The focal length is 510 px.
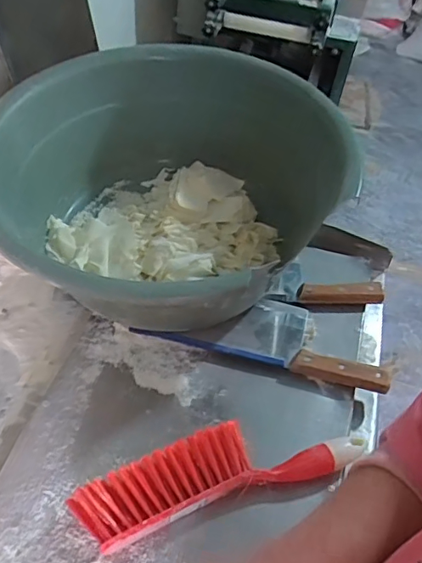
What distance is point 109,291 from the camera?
474 mm

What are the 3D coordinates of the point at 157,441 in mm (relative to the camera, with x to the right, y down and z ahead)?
(-60, 179, 562)

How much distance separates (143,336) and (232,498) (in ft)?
0.76

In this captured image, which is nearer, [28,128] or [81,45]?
[28,128]

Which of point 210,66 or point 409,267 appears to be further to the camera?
point 409,267

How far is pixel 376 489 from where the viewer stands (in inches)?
13.53

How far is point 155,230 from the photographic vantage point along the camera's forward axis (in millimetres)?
723

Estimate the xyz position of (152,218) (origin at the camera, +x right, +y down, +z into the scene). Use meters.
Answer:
(-0.086, -0.092, 0.745)

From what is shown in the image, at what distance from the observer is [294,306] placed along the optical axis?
2.292ft

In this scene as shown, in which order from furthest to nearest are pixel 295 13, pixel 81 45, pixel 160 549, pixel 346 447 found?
pixel 295 13
pixel 81 45
pixel 346 447
pixel 160 549

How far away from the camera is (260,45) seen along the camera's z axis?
2.23 meters

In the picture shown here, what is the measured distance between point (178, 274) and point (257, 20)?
1384mm

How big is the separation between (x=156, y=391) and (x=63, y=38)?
123.3cm

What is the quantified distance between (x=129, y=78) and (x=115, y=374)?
43.8cm

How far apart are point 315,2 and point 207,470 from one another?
1679 millimetres

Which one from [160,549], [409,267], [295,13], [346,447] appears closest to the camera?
[160,549]

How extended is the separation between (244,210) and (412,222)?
1859 mm

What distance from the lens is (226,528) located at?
0.51 metres

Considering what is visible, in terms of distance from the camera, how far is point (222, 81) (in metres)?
0.76

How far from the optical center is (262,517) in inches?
20.48

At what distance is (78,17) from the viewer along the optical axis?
54.09 inches

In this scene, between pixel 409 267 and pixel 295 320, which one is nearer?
pixel 295 320

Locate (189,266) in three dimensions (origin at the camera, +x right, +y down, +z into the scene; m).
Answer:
(-0.028, -0.020, 0.664)
